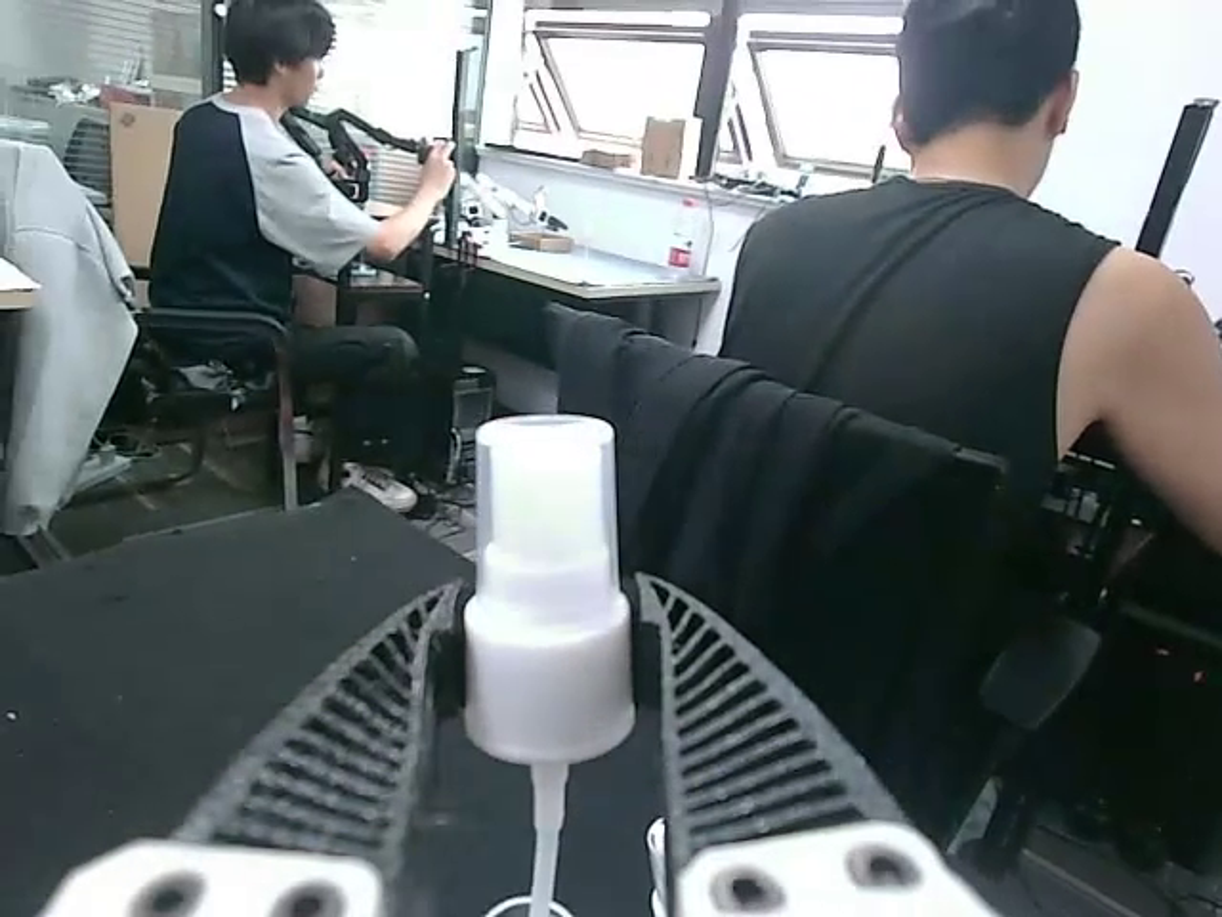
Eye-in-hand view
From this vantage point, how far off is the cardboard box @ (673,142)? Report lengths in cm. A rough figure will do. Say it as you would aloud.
Two hundred thirty-nine centimetres

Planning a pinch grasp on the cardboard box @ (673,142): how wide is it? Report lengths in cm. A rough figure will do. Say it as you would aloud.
Sixteen centimetres

